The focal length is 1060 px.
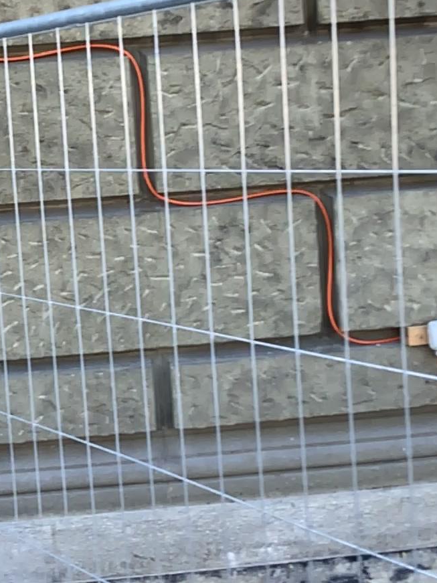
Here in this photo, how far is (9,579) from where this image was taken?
11.3 feet

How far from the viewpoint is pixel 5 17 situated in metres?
3.25

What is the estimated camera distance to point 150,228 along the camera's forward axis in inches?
132

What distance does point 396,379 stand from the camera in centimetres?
363

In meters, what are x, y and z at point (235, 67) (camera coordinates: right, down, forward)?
(0.03, -0.42, 1.95)

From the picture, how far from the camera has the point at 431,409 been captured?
147 inches

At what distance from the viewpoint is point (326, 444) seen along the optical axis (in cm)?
364

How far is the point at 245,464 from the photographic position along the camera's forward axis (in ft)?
11.9

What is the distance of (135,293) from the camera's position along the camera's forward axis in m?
3.39

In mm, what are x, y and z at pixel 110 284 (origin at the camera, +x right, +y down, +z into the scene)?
(-346, -24, 3396)

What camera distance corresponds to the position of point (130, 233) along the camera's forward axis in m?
3.35

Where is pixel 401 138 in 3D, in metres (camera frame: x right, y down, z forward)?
(0.59, -0.49, 3.42)
